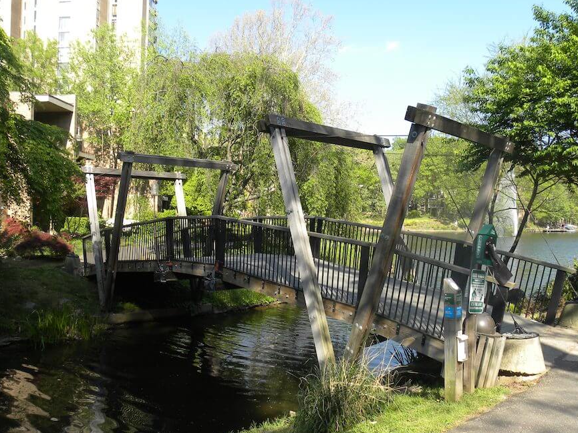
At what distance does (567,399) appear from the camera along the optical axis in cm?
517

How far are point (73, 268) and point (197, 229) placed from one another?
6.78 m

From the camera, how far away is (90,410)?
27.5 ft

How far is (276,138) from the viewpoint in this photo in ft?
23.9

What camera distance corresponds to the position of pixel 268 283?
915 cm

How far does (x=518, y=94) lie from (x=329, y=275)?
7.20 m

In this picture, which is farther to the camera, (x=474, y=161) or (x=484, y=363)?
(x=474, y=161)

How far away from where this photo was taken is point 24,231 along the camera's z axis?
780 inches

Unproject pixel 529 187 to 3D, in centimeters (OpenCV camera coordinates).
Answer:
(970, -119, 2069)

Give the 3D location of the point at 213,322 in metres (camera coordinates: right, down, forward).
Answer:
(-2.29, 3.22, 15.65)

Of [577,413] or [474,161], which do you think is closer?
[577,413]

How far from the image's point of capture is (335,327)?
15228 millimetres

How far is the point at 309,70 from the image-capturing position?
30231mm

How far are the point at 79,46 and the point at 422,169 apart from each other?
27.4m

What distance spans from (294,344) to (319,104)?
1889 centimetres

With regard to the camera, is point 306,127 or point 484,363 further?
point 306,127

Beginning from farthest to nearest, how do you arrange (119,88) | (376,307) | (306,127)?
(119,88) → (306,127) → (376,307)

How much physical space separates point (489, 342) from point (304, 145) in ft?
49.0

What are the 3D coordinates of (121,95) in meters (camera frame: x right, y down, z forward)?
(-11.06, -8.01, 34.61)

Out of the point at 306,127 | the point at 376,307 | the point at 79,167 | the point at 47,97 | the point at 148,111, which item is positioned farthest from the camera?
the point at 47,97

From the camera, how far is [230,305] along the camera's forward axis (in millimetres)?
17379

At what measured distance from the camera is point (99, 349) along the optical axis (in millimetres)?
12215

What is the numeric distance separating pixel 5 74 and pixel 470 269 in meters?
11.3
